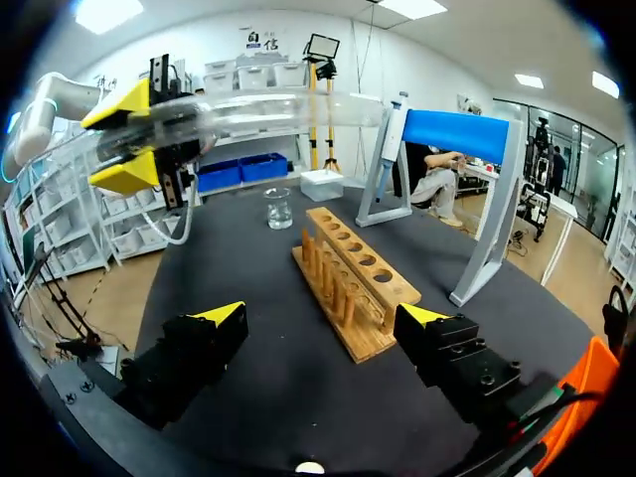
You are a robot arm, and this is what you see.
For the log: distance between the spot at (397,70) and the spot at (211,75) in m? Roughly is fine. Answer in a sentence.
They're about 2.51m apart.
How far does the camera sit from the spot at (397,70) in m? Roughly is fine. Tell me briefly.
2.26m or so.
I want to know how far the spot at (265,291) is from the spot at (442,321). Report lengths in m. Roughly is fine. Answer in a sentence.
It comes to 0.28m.
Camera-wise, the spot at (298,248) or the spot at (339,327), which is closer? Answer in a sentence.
It's the spot at (339,327).
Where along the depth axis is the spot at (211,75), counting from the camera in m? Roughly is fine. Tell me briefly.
Depth: 1.26m.
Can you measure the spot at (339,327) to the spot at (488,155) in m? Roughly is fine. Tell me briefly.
About 0.30m.
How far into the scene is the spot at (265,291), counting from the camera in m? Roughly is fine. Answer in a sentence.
The camera is 0.31m from the spot at (265,291).
